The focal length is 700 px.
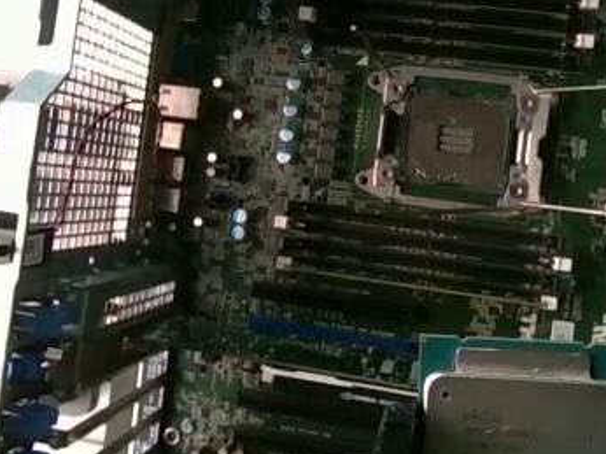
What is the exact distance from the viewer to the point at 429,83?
0.367m

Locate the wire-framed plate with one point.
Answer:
(592, 153)

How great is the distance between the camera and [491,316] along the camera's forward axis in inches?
14.35

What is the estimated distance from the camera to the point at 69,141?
298 millimetres

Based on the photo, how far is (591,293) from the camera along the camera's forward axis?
35.3cm

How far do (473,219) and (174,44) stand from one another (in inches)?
7.39

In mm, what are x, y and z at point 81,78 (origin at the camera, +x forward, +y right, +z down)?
(301, -95, -64)

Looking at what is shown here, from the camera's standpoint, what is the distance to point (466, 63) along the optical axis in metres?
0.363

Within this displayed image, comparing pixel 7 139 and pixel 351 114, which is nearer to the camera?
pixel 7 139

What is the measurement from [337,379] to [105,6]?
0.647ft

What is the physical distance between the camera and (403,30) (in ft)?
1.208

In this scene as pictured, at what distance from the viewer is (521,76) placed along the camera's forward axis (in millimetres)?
356

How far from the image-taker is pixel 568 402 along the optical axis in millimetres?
144

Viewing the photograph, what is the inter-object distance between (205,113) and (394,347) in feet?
0.540

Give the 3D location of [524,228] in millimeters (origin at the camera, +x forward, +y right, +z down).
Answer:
(359, 117, 1)

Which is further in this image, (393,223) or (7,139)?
(393,223)

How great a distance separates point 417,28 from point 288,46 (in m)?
0.073

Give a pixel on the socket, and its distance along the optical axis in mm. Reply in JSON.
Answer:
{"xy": [459, 137], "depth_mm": 364}

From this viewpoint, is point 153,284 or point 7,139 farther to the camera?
point 153,284
